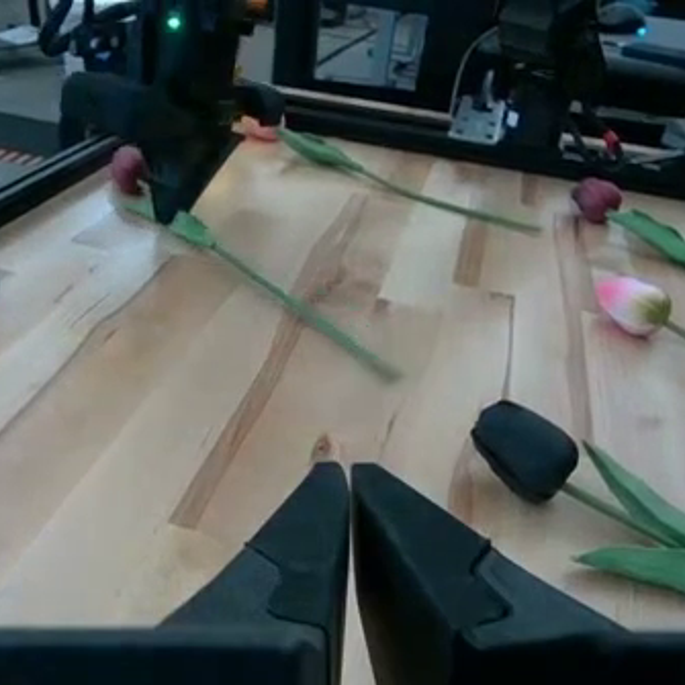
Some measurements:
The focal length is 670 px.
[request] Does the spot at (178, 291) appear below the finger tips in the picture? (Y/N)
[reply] N.
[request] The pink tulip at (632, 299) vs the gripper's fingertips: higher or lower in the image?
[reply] Higher.
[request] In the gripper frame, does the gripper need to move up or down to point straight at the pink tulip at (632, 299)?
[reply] Down.
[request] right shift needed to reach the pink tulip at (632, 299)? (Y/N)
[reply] Y.
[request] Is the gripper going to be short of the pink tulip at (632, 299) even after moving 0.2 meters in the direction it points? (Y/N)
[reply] Y.
